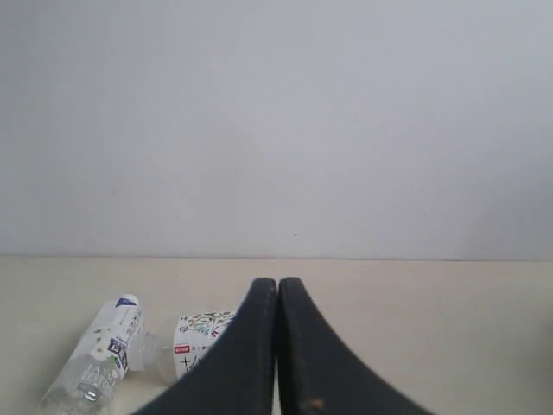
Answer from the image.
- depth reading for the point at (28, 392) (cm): 48
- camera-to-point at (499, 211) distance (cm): 66
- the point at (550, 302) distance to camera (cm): 58
